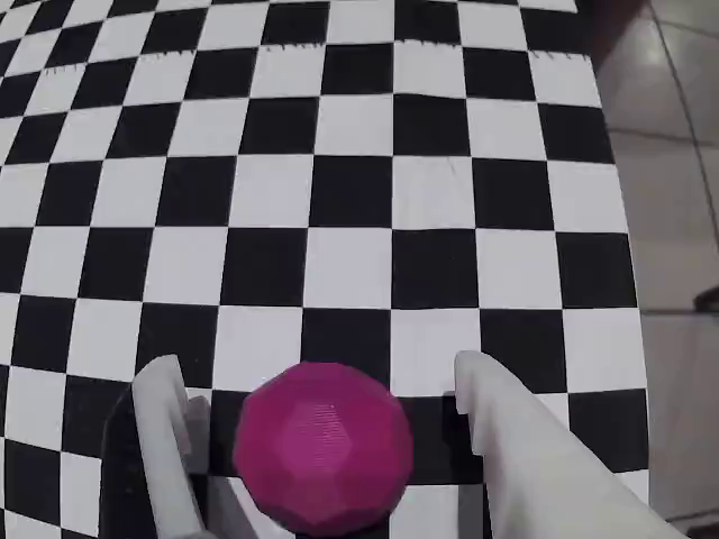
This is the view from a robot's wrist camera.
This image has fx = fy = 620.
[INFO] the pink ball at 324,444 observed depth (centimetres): 10
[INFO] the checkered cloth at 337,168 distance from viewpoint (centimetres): 15
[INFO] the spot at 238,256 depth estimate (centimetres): 14
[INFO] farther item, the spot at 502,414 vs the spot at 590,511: spot at 502,414
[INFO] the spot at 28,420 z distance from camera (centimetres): 12
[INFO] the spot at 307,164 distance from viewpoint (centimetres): 15
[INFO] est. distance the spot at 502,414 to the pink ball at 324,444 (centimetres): 3
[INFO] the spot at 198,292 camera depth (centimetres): 14
